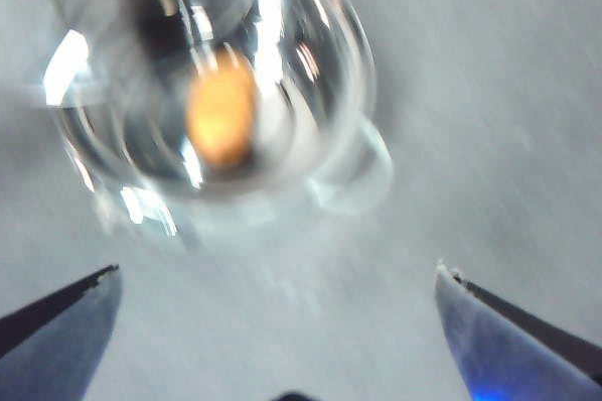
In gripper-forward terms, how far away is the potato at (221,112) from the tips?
26.5 centimeters

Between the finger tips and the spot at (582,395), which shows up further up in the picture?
the finger tips

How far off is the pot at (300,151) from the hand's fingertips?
30.6 centimeters

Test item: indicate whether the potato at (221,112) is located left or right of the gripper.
left

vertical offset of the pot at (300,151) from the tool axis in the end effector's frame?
down 5.0 centimeters

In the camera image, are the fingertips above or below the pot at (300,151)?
below

